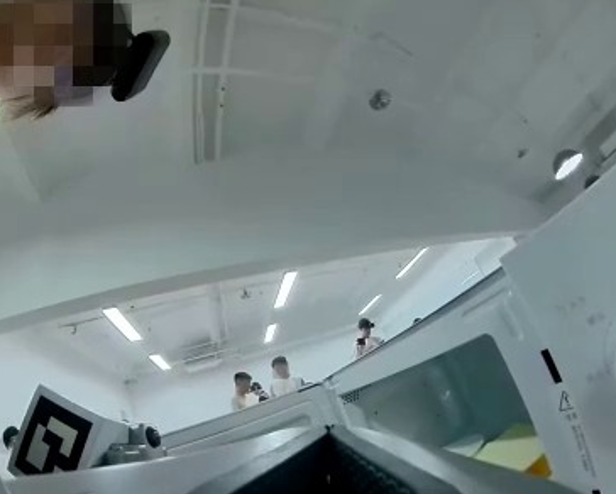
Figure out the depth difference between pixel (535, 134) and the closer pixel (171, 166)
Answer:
Roughly 0.74 m
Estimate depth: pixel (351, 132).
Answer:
Roughly 2.98 m
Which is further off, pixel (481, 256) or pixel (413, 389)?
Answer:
Pixel (481, 256)
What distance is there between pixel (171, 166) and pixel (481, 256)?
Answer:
Roughly 5.36 m
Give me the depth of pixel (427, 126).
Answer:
Roughly 3.03 m
